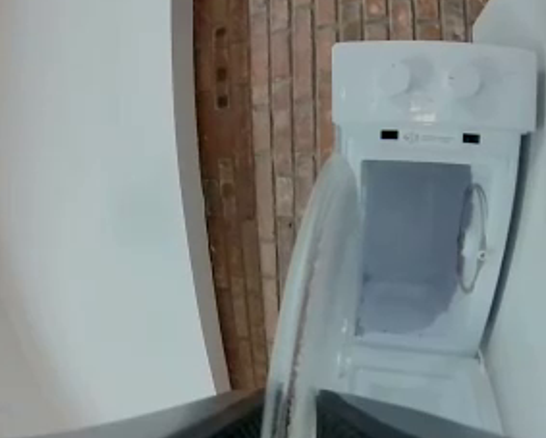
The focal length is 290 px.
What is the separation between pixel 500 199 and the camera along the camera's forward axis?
322 mm

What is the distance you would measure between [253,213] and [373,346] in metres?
0.50

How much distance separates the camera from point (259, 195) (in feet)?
2.64

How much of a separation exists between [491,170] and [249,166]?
1.930 ft

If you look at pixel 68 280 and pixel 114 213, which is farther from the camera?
pixel 68 280

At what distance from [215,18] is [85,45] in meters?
0.40

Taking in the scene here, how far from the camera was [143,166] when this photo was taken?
2.498 feet

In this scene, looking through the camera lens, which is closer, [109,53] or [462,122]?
[462,122]

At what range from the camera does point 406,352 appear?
1.335 ft

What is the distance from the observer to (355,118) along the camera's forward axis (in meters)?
0.34

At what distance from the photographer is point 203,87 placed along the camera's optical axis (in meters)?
0.79

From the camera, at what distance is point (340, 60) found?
0.32m

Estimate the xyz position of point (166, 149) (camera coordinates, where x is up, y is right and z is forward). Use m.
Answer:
(0.178, -0.268, 0.720)

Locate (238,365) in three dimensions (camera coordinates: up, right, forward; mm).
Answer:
(-544, -134, 1006)

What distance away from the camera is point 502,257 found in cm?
33.8

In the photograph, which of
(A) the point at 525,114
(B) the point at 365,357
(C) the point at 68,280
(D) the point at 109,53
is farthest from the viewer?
(C) the point at 68,280

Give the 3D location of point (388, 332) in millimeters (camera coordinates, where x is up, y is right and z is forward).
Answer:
(-186, 191, 438)

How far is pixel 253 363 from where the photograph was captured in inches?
38.44

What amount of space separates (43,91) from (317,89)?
3.113 feet

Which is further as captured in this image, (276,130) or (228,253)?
(228,253)

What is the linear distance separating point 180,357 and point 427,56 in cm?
101.9

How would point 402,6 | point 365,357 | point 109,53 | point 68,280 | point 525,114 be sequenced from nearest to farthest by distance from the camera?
point 525,114 → point 365,357 → point 402,6 → point 109,53 → point 68,280

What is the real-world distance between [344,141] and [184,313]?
702 mm
